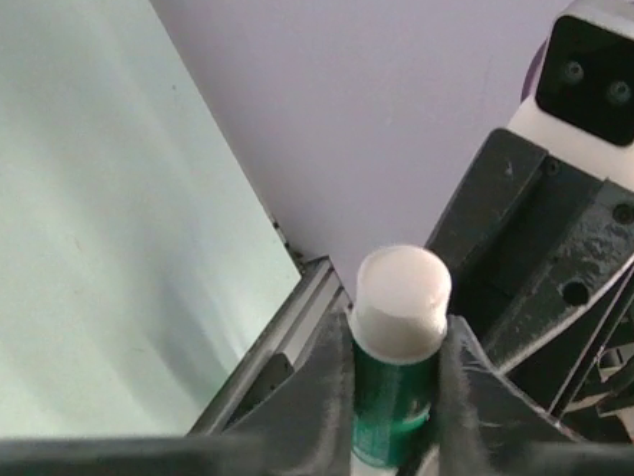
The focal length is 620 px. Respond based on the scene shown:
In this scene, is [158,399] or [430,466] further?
[158,399]

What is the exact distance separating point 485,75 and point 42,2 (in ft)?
1.442

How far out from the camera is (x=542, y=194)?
8.04 inches

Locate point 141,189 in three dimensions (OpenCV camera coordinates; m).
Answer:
(-0.152, -0.043, 0.582)

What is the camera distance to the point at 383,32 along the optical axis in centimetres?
71.3

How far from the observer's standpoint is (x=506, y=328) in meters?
0.168

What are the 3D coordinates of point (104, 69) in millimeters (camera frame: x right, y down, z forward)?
(-188, -152, 597)

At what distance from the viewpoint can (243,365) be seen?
0.613 meters

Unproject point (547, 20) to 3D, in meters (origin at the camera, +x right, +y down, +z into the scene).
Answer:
(0.251, -0.238, 0.649)

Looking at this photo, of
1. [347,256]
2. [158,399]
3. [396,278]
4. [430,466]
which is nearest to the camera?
[396,278]

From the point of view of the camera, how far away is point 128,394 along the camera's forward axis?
1.595ft

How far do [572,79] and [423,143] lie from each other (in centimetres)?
54.4

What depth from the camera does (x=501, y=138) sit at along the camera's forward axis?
0.207 m

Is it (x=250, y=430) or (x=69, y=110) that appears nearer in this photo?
(x=250, y=430)

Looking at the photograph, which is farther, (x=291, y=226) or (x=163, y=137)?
(x=291, y=226)

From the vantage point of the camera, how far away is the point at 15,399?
41.1cm

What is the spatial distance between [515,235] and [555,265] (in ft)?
0.087

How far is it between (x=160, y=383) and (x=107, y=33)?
33.1 cm

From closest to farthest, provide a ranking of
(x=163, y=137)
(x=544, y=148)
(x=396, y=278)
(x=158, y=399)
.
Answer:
(x=396, y=278) < (x=544, y=148) < (x=158, y=399) < (x=163, y=137)

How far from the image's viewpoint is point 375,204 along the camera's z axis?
0.798 metres

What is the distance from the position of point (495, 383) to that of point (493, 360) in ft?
0.229

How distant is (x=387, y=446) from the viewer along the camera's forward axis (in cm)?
13.5

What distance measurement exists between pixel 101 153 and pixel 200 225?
0.397ft
